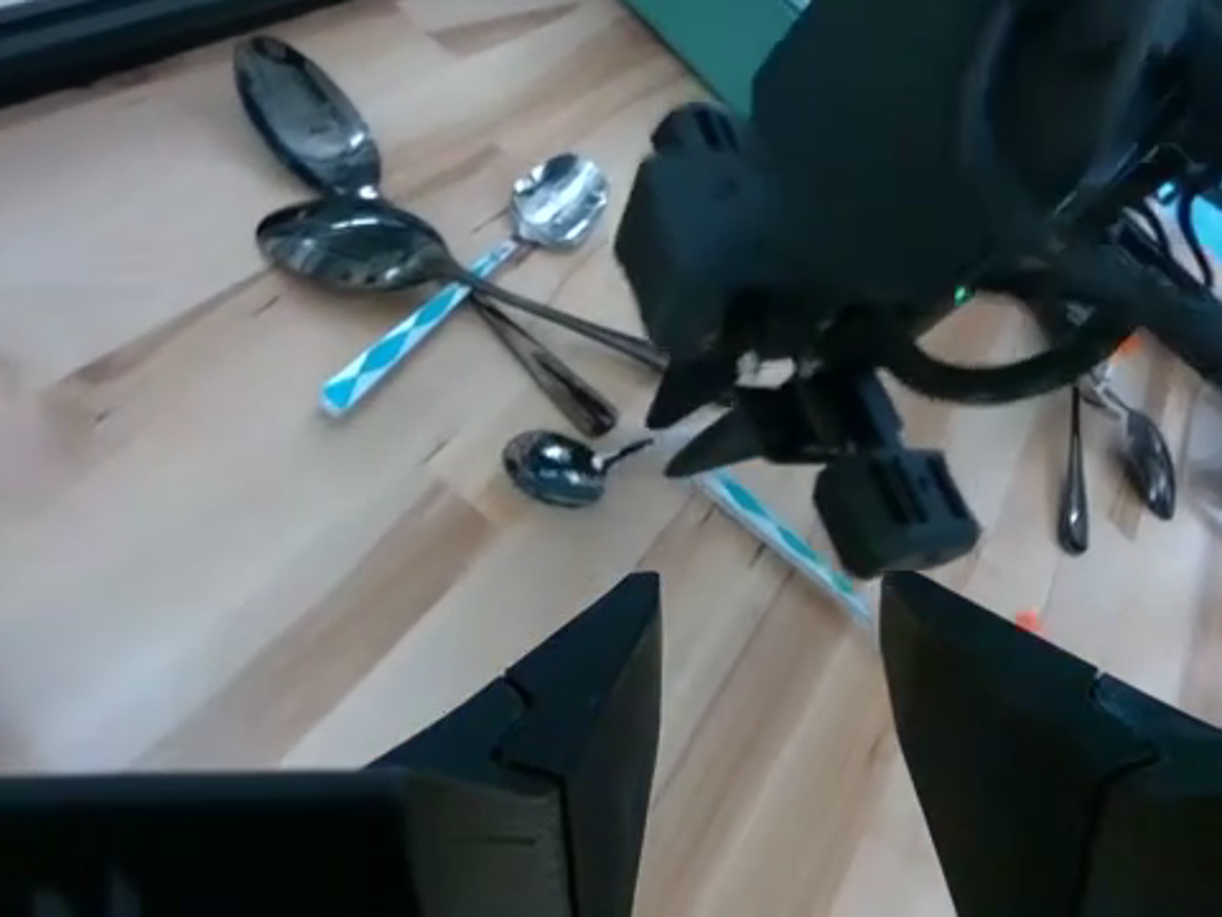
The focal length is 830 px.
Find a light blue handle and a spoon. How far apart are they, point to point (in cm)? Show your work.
Light blue handle: at (380, 357), depth ≈ 29.1 cm
Spoon: at (556, 469), depth ≈ 31.0 cm
Gap across the image ≈ 7.1 cm
Depth gap = 31.0 - 29.1 = 1.9 cm
Total distance = sqrt(gap across the image^2 + depth gap^2) = sqrt(7.1^2 + 1.9^2) = 7.3 cm
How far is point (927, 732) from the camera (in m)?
0.090
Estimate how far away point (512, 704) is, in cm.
6.9
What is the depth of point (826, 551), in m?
0.367
